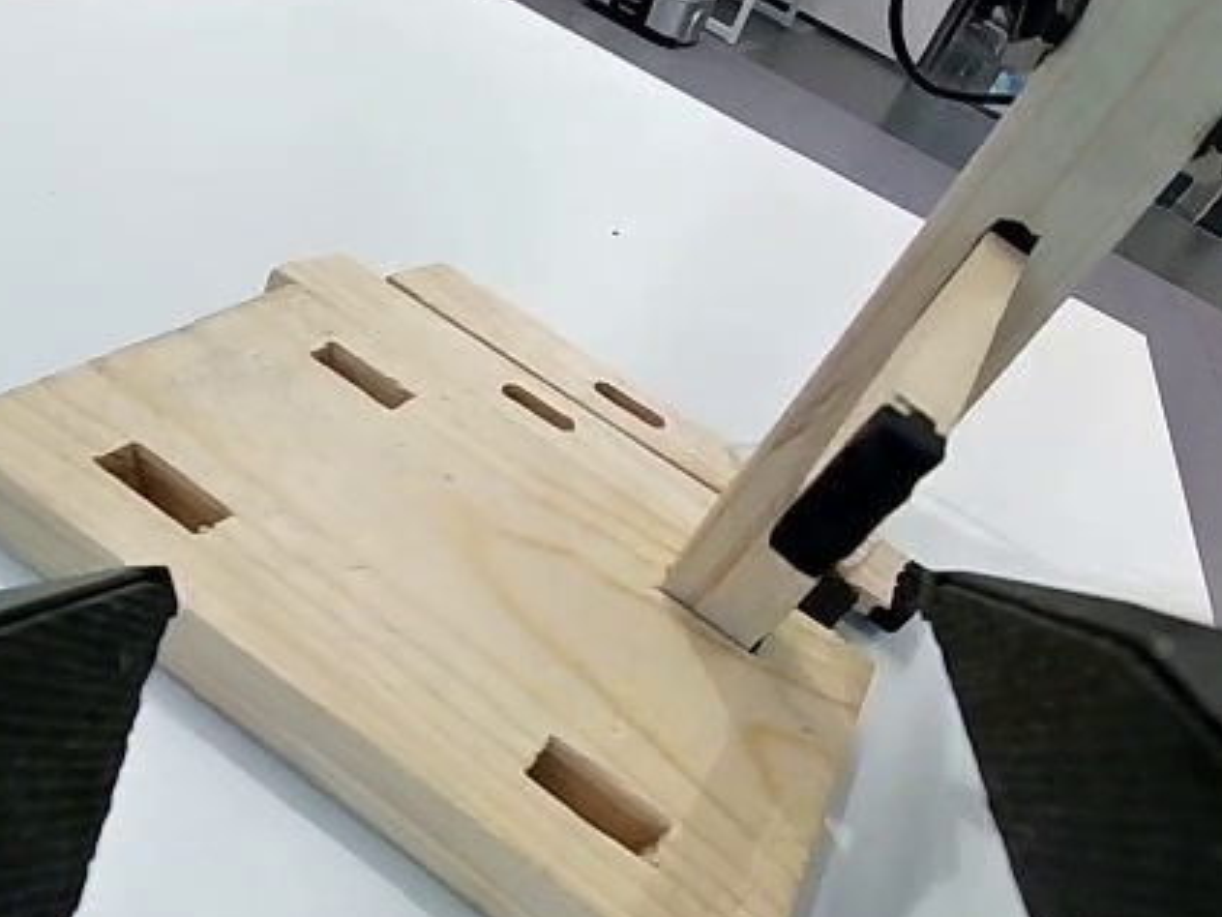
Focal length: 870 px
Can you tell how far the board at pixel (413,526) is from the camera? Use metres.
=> 0.247 metres.
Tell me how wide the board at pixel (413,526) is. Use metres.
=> 0.232 metres.
